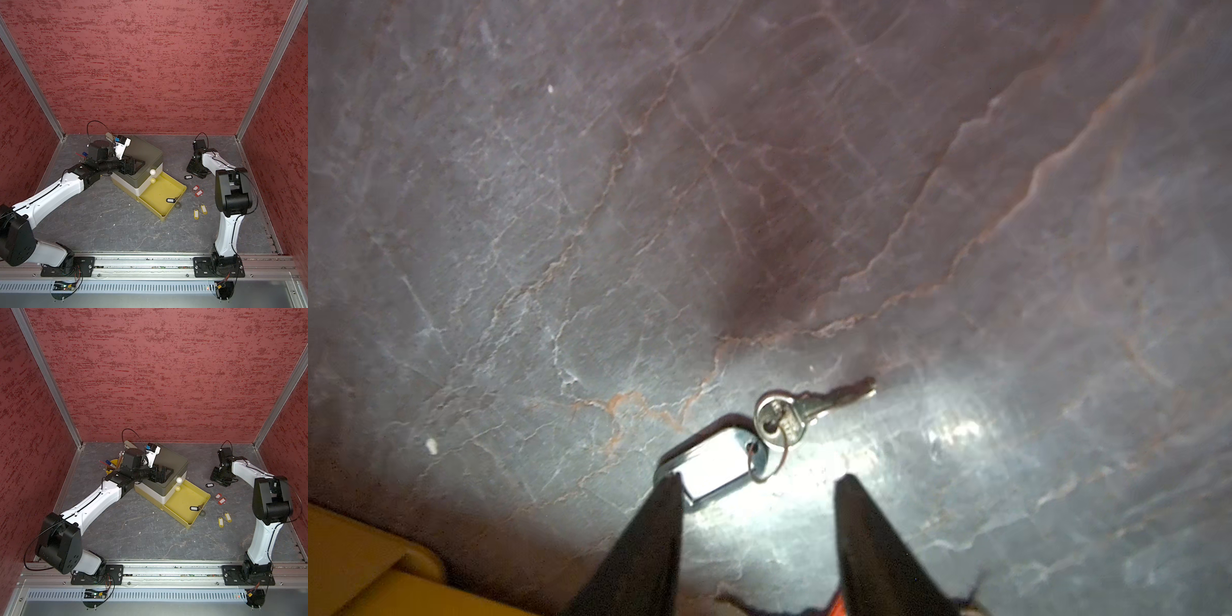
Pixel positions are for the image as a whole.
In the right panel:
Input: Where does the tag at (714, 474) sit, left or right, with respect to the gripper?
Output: Left.
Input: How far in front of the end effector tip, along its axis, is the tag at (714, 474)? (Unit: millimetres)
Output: 24 millimetres.
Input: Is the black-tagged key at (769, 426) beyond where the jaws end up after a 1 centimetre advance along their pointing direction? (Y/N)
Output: Y.
